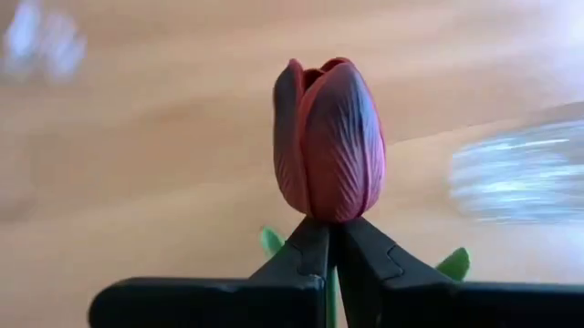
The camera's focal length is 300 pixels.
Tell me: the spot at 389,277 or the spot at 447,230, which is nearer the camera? the spot at 389,277
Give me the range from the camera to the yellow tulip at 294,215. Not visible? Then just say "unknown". unknown
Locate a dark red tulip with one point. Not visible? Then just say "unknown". 329,141
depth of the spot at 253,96 20.4 centimetres
